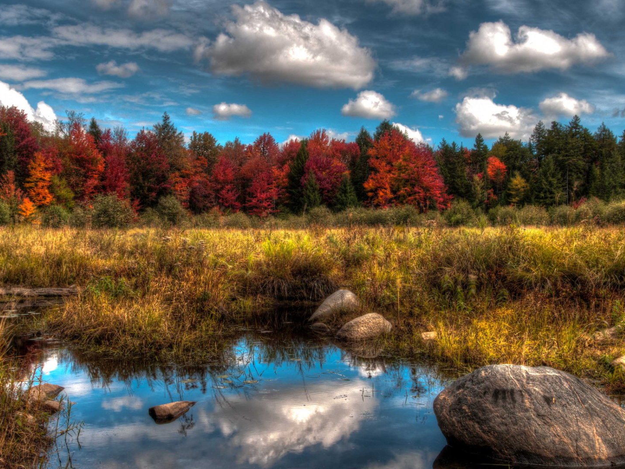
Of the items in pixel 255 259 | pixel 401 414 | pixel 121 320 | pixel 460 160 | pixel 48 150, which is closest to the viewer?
pixel 401 414

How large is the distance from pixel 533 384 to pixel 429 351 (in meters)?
2.07

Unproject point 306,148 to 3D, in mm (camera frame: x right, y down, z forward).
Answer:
(-606, -8494, 41972)

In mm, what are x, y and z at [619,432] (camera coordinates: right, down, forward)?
(2268, 1462, 3136)

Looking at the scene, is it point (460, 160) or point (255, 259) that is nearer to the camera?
point (255, 259)

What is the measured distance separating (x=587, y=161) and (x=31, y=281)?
57512 millimetres

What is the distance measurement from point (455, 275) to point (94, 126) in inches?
1725

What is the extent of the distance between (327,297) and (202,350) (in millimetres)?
3512

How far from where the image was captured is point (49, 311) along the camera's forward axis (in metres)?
7.06

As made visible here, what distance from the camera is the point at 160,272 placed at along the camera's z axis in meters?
8.00

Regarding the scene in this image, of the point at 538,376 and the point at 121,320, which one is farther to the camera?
the point at 121,320

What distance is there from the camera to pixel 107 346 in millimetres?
5649

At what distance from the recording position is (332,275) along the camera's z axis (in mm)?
9248

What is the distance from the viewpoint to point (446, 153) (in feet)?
160

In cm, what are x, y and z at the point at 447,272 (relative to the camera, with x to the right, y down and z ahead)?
(227, 64, 712)

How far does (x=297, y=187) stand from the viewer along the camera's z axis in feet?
130

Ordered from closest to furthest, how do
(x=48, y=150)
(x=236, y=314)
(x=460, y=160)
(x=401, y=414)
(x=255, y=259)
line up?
(x=401, y=414)
(x=236, y=314)
(x=255, y=259)
(x=48, y=150)
(x=460, y=160)

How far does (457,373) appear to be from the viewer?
15.6 feet

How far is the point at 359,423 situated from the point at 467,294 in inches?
144

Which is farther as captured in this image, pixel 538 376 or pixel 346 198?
pixel 346 198

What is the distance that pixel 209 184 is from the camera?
119 ft

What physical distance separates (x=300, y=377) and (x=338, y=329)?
1792 millimetres

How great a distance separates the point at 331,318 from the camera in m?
7.06
